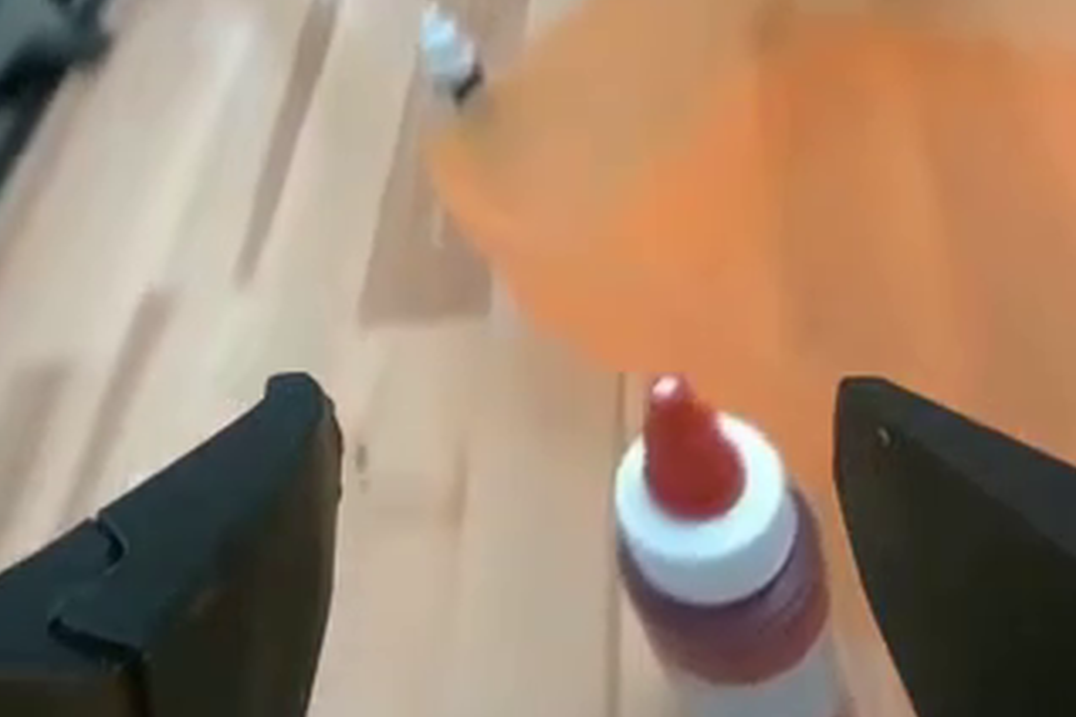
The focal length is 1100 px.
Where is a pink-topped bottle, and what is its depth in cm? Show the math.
Location: (719, 529)
Edges: (642, 625), (817, 542)
Span in pixels = sqrt((817 - 642)^2 + (625 - 542)^2) = 194 px
True span ≈ 3.1 cm
Depth = focal length * true span / span in pixels = 1100 * 3.1 / 194 = 17.6 cm
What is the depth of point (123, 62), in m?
0.52
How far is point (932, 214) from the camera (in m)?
0.32
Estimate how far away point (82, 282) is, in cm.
41.2
